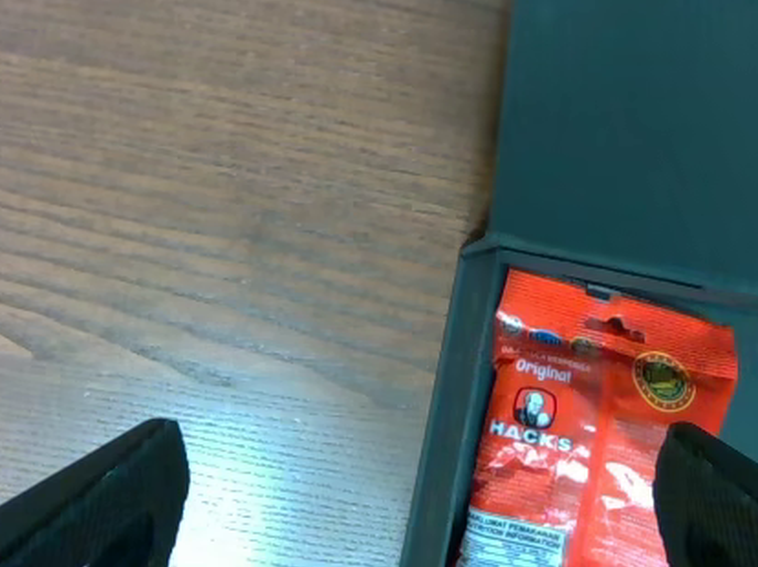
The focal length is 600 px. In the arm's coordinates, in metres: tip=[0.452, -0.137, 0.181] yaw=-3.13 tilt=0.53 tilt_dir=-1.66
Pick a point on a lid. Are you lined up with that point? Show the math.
Lid: at (731, 158)
Where the gripper would land: (389, 341)
Offset right in the picture ≈ 0.135 m
Offset up in the picture ≈ 0.079 m
Picture right, in the arm's axes = (cos(yaw), sin(yaw)) = (cos(-3.13), sin(-3.13)) = (-1.000, -0.012)
Picture up, in the arm's axes = (-sin(yaw), cos(yaw)) = (0.012, -1.000)
Move = offset right × picture right + offset up × picture up = 0.135 × (-1.000, -0.012) + 0.079 × (0.012, -1.000) = (-0.134, -0.081) m
Goal = tip + move = (0.452, -0.137) + (-0.134, -0.081) = (0.318, -0.218) m
Length of the move = √((-0.134)² + (-0.081)²) = 0.157 m
Lined up (within 0.02 m)? 0.157 ≥ 0.02, so no
